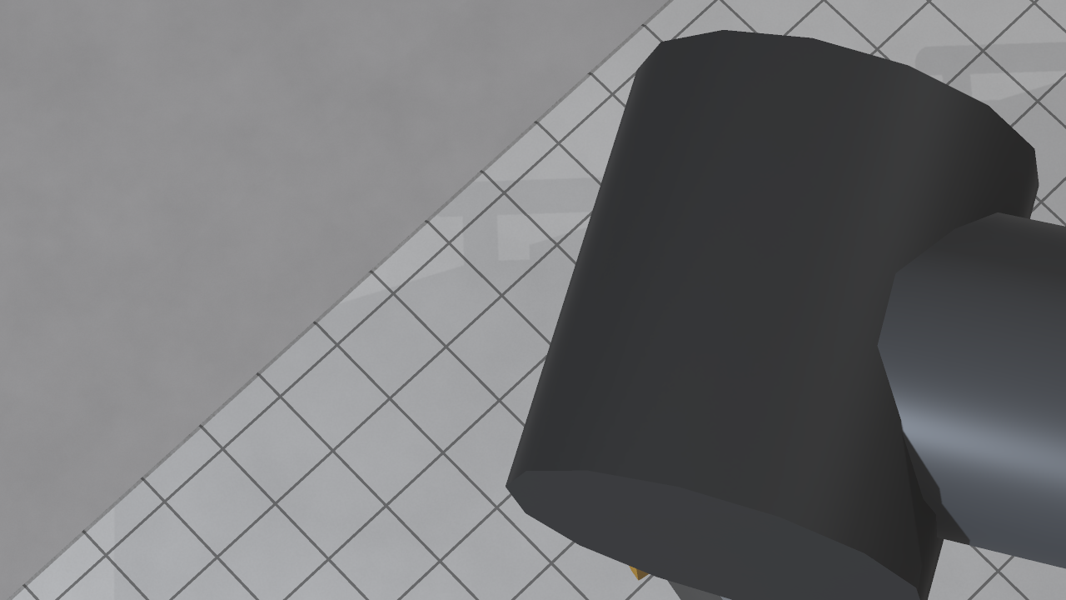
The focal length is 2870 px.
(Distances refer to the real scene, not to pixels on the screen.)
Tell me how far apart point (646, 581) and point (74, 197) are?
0.797 meters

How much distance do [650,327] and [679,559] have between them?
0.210 ft

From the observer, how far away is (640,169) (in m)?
0.567

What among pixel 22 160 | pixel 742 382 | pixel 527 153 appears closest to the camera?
pixel 742 382

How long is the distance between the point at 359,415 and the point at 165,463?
79 millimetres

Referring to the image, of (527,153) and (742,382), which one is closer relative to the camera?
(742,382)

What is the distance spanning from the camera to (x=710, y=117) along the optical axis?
0.559 m

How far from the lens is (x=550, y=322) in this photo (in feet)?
3.768

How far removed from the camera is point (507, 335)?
1147mm

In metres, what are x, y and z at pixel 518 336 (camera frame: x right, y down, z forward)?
(-0.006, 0.014, 1.147)

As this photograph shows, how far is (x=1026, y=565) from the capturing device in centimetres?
111.9

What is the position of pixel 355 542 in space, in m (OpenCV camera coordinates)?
(-0.069, 0.094, 1.122)

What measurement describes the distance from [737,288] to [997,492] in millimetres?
62

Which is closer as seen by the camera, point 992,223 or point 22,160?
point 992,223

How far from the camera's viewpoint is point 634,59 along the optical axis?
118.1 cm

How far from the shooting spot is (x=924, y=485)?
0.548 meters

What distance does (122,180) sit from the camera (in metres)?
1.823

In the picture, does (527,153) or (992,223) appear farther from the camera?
(527,153)

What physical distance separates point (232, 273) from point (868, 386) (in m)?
1.290

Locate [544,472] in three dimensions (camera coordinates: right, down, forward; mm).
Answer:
(2, 33, 551)

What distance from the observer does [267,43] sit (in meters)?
1.850

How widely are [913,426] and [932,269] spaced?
1.19 inches

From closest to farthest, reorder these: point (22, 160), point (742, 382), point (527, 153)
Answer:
point (742, 382)
point (527, 153)
point (22, 160)
